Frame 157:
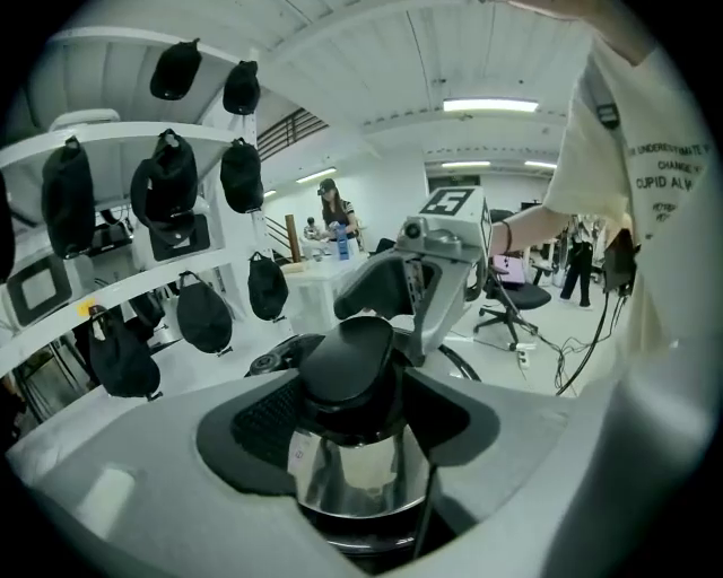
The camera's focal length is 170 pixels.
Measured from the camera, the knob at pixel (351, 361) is 0.10 meters away.
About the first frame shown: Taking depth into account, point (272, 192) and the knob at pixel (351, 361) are 5.91 meters apart.
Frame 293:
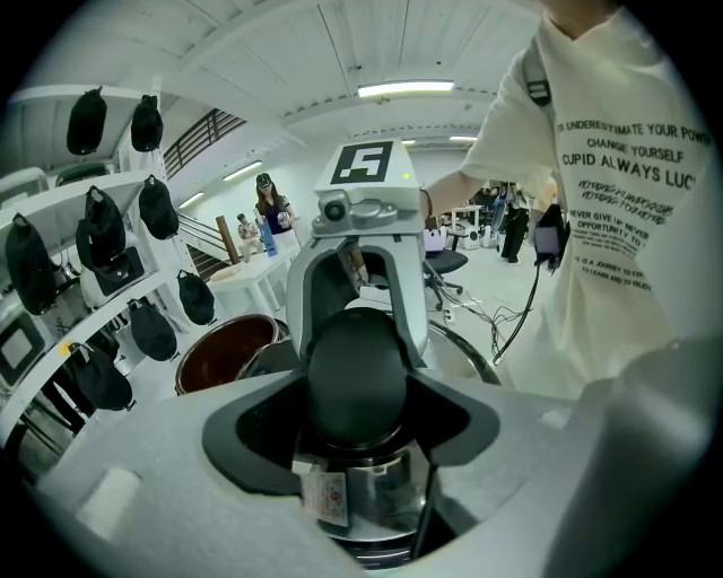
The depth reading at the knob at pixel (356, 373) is 0.09 meters.
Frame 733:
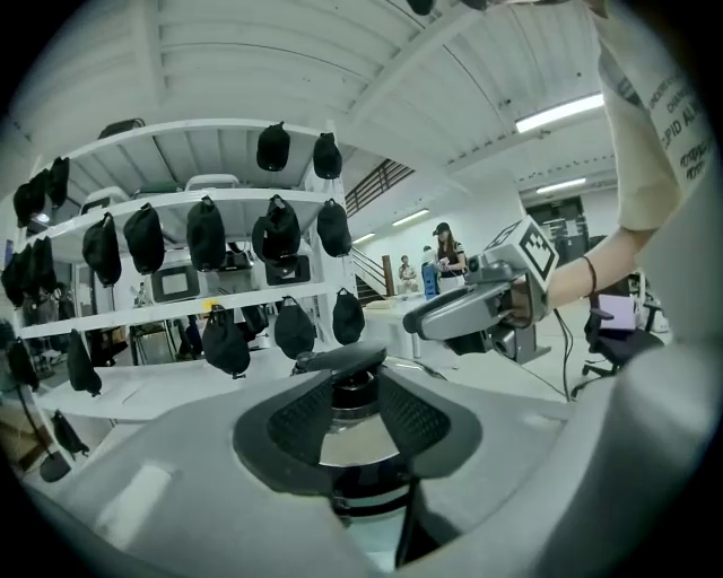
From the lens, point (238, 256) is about 1.32 meters away.
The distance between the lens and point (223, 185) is 0.67 meters.
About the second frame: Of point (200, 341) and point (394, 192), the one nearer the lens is point (394, 192).
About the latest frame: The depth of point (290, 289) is 0.66 meters.
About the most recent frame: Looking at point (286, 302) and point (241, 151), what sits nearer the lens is point (286, 302).
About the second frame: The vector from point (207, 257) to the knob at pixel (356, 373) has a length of 4.85 meters.
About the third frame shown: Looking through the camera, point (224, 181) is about 0.67 meters away.
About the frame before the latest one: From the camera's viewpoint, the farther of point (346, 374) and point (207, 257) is point (207, 257).
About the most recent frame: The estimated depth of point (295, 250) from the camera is 0.65 meters.
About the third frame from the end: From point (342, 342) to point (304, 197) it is 5.10 meters.
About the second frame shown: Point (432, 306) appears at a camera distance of 1.62 meters.
